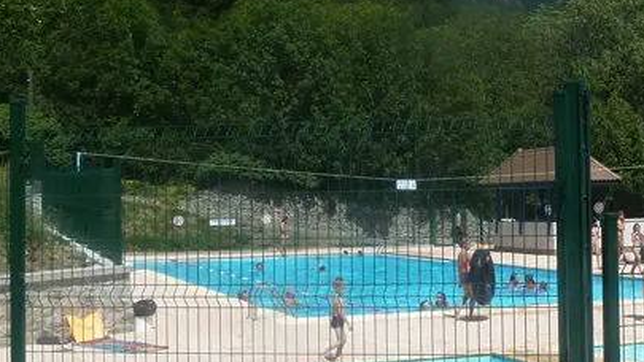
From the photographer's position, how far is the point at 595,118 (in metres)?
42.8

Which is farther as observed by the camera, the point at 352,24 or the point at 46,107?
the point at 352,24

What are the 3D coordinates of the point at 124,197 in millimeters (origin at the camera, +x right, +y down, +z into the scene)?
(-1277, 107, 6795)

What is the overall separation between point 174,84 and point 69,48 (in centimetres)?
362

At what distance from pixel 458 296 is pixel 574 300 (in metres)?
1.47

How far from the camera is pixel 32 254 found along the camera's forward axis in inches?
395

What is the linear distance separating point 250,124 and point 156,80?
25.6 metres

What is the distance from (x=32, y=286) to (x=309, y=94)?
20276 mm

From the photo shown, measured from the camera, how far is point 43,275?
931 centimetres

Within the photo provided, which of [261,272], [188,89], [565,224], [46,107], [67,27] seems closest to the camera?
[565,224]

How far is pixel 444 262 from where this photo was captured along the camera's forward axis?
5969mm

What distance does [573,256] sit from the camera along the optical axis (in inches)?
210

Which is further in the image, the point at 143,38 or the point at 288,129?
the point at 143,38

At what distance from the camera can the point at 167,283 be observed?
21.8 feet

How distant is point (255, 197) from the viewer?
6.05 m

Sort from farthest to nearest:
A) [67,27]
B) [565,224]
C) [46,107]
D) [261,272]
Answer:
[67,27], [46,107], [261,272], [565,224]

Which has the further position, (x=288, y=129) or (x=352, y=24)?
(x=352, y=24)

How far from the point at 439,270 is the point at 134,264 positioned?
2142 millimetres

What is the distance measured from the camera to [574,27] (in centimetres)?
5307

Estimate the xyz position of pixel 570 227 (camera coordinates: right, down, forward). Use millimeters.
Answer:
(1278, 241, 5339)

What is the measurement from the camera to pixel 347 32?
1443 inches

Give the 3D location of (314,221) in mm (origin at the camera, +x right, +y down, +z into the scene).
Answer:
(-44, 228, 5883)

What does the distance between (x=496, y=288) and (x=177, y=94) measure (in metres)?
26.8
